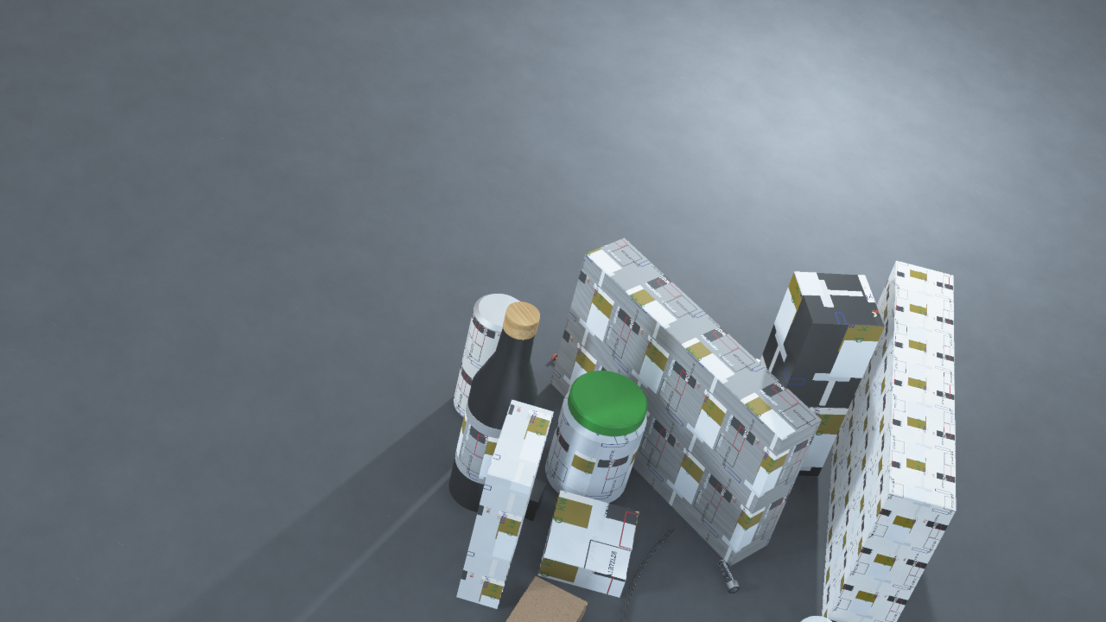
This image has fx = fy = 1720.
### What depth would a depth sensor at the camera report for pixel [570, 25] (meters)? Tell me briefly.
Estimated at 2.26 metres.

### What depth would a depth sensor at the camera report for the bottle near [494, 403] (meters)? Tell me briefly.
Estimated at 1.52 metres.

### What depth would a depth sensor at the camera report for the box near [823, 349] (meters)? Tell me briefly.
Estimated at 1.61 metres.

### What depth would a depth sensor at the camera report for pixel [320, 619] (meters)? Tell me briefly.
Estimated at 1.50 metres.

